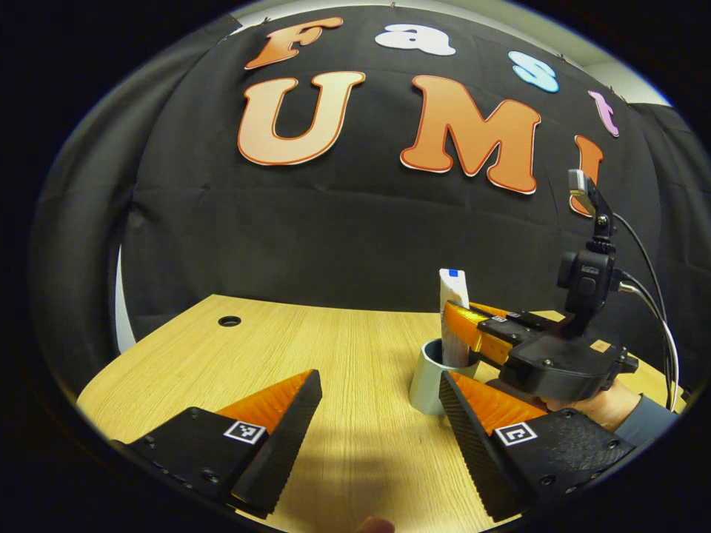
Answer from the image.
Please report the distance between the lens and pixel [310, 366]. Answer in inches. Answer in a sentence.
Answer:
Seen from the camera, pixel [310, 366] lies at a depth of 14.9 in.
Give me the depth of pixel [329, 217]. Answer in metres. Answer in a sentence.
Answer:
The z-distance from the camera to pixel [329, 217] is 0.550 m.
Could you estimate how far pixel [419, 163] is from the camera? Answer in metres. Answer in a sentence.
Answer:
The distance from the camera to pixel [419, 163] is 0.486 m.
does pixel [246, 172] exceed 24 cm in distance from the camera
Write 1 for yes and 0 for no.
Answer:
1
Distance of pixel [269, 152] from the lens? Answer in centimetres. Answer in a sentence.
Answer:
Pixel [269, 152] has a depth from the camera of 49.7 cm.
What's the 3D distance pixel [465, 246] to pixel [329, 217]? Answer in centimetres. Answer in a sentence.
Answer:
From pixel [465, 246] to pixel [329, 217] it is 34.6 cm.
